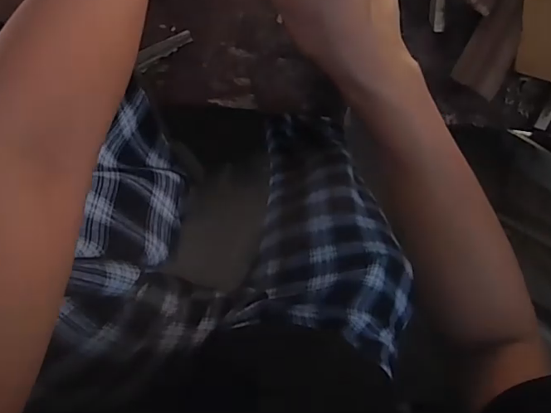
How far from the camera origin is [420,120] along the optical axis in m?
0.286

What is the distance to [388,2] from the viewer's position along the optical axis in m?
0.292

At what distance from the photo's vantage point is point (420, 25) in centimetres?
44.9

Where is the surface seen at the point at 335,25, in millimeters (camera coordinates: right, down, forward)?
(37, -101, 277)

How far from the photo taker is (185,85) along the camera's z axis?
0.497 meters

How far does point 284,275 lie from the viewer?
50.9 centimetres

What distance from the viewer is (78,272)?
25.8cm

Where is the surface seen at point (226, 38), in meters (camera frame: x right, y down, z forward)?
(-0.045, -0.160, 0.470)

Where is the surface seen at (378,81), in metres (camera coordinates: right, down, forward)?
(0.060, -0.068, 0.280)

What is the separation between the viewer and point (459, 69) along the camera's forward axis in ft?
1.480

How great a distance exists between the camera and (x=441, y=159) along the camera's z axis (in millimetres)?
290

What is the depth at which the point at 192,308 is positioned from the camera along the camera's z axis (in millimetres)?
427
